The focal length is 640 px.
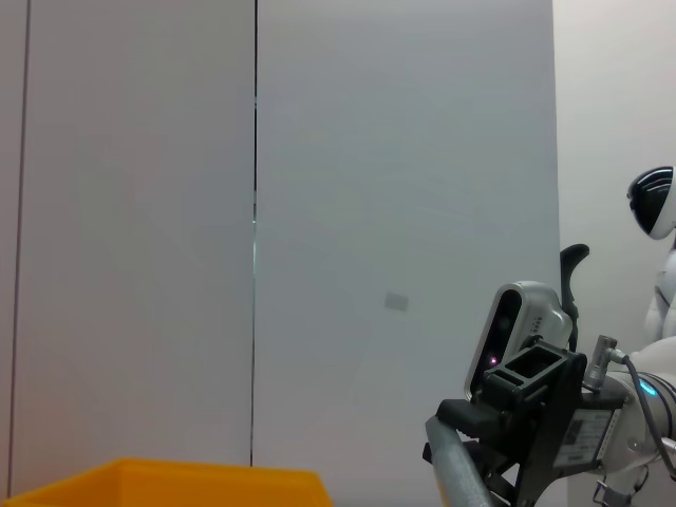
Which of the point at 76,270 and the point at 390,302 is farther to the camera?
the point at 390,302

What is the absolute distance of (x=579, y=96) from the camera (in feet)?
7.90

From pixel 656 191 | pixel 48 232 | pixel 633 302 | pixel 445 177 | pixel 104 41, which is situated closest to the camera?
pixel 48 232

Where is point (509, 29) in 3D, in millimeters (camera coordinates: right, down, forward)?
(229, -292, 831)

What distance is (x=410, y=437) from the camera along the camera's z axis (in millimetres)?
823

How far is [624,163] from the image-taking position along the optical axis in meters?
2.35

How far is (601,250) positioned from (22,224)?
2.21 meters

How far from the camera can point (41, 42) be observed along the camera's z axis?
1.740 ft

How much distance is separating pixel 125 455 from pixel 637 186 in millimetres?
1841

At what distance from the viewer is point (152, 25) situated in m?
0.68

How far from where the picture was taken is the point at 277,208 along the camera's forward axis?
88.0cm

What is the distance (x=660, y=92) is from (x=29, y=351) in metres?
2.42

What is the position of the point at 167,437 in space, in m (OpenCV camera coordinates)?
(-0.173, 0.193, 0.687)

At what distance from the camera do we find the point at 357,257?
852 mm

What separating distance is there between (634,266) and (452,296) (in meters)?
1.76

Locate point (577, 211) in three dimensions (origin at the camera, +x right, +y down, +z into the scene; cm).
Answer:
(90.5, -16.5, 238.1)

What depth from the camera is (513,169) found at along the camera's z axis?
818 millimetres

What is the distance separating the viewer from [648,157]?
233.8cm

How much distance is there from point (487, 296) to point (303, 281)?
0.24 meters

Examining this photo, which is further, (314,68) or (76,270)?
(314,68)

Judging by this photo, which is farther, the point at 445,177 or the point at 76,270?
the point at 445,177

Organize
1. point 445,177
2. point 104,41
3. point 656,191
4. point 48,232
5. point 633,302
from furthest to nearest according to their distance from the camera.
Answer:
point 633,302 → point 656,191 → point 445,177 → point 104,41 → point 48,232

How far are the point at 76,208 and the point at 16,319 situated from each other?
0.11m
